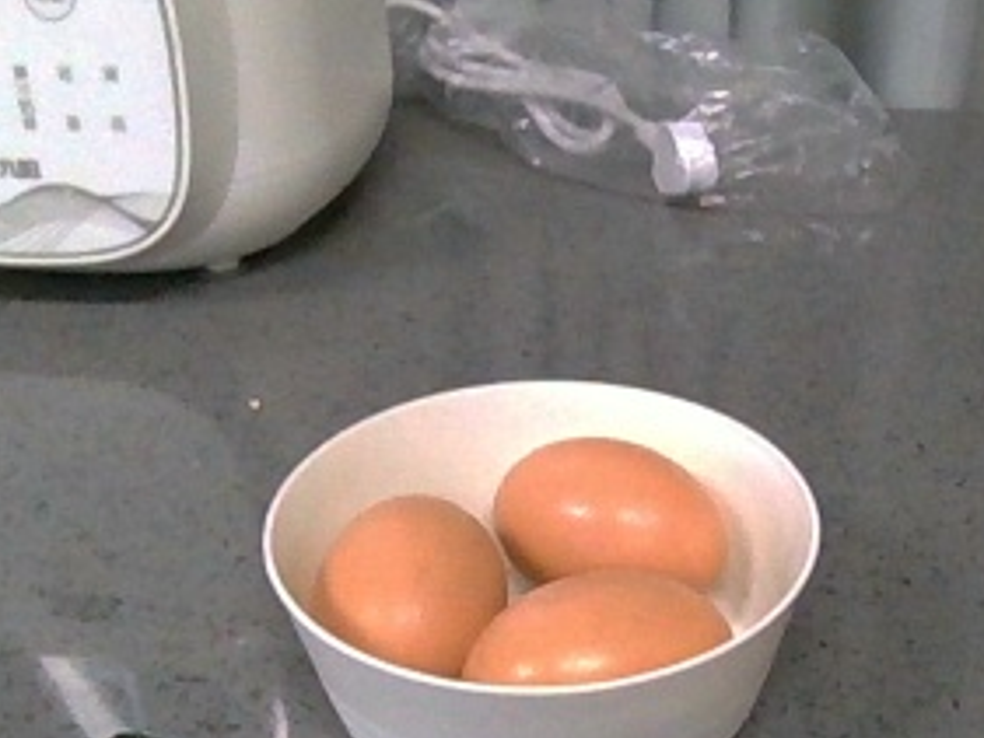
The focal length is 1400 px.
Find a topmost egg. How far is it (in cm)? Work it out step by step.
Location: (583, 505)
Opposite edges: (495, 507), (722, 516)
Span in the image = sqrt((722 - 495)^2 + (516 - 507)^2) = 227 px
Real span: about 5.4 cm
Depth = focal length * real span / span in the image = 1400 * 5.4 / 227 = 33.3 cm
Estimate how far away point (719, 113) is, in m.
0.579
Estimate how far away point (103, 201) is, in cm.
46.8
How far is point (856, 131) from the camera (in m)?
0.585
